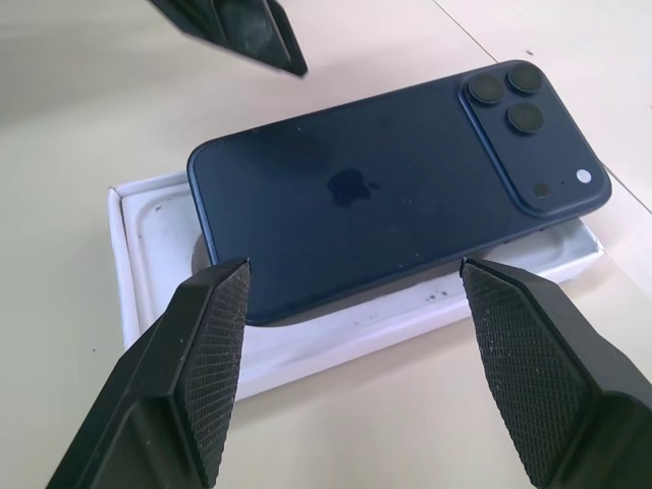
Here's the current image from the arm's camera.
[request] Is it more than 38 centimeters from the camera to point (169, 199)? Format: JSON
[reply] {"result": false}
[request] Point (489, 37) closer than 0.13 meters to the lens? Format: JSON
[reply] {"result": false}
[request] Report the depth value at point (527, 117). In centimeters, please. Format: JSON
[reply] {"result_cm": 16.5}
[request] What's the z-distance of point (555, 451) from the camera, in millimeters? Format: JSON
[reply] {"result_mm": 63}
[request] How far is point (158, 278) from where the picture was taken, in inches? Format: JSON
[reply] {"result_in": 5.9}
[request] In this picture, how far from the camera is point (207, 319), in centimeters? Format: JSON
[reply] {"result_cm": 7.0}
